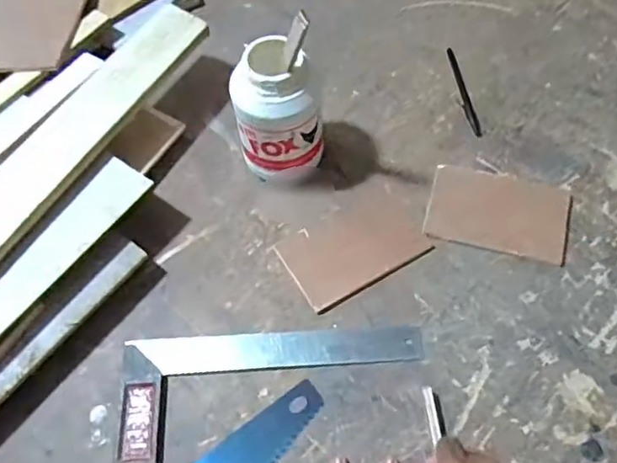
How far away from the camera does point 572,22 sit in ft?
2.62

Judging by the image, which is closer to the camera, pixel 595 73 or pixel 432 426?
pixel 432 426

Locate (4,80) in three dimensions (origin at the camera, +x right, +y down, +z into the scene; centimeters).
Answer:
(-37.9, -18.8, 71.6)

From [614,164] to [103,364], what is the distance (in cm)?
61.3

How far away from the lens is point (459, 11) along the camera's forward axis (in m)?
0.82

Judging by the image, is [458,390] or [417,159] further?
[417,159]

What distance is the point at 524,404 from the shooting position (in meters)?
0.56

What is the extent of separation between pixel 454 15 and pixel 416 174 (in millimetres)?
280

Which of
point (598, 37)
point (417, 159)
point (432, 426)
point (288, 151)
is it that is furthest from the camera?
point (598, 37)

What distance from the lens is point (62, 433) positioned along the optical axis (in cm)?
56.2

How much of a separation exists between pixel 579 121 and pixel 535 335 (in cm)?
28.6

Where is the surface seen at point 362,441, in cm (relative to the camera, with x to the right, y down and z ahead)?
(5.1, 19.9, 55.1)

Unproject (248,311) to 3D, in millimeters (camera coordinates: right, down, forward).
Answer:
(-64, 86, 618)

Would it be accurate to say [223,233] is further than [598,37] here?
No

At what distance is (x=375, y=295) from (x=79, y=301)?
12.17 inches

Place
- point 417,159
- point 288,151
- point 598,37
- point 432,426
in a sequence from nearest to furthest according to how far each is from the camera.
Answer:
point 432,426 → point 288,151 → point 417,159 → point 598,37

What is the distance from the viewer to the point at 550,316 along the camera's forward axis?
604mm

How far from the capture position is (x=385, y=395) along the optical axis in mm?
572

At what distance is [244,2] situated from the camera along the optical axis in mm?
845

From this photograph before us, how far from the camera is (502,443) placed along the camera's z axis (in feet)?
1.81

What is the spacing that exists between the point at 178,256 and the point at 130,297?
6.8cm

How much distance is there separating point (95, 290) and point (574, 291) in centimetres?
50.4

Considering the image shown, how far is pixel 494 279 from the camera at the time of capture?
624mm
